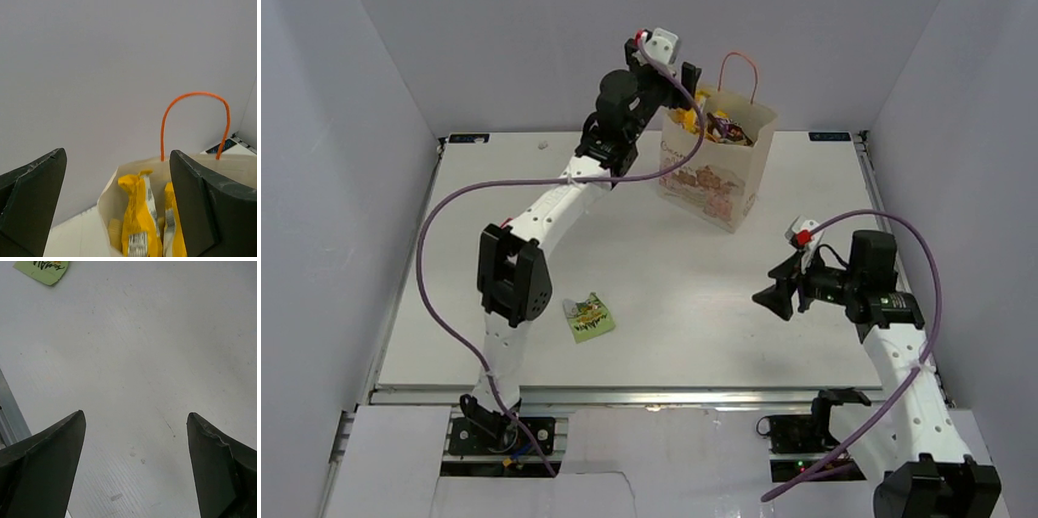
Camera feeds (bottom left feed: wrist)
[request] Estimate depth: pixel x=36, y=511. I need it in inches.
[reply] 3.4 in
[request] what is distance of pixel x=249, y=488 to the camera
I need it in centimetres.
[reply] 6.0 cm
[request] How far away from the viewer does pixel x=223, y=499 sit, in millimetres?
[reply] 79 mm
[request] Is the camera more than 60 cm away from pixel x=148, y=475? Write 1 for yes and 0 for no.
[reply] 0
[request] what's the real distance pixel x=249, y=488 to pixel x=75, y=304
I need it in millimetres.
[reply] 364 mm
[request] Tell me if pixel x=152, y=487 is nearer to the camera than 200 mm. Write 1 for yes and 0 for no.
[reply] 0
